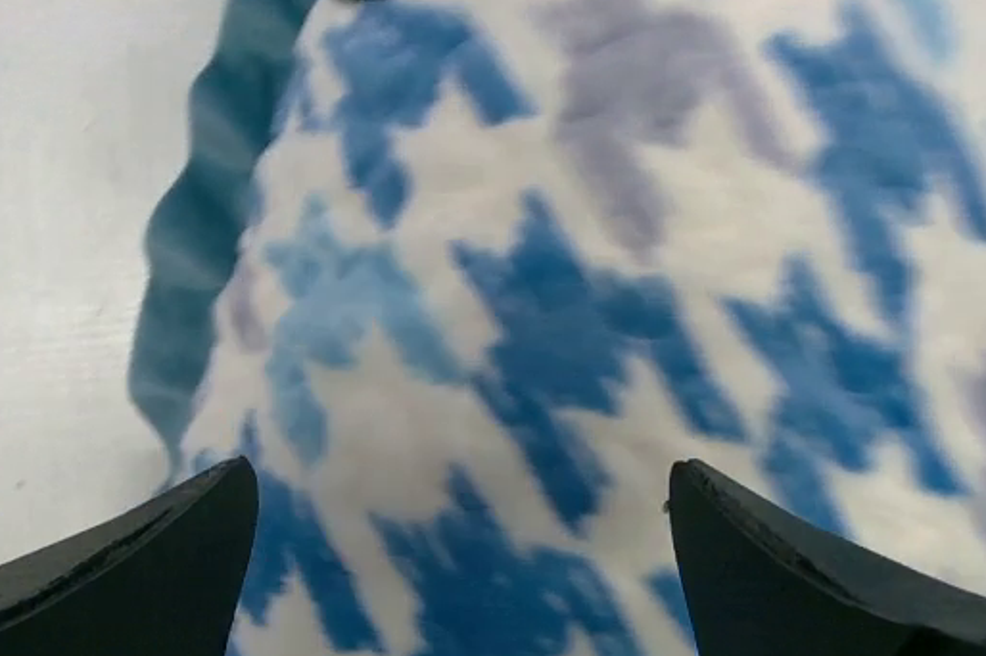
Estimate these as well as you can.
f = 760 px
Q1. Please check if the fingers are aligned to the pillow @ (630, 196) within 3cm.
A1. Nope.

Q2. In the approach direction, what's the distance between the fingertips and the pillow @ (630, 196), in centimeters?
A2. About 9.1cm.

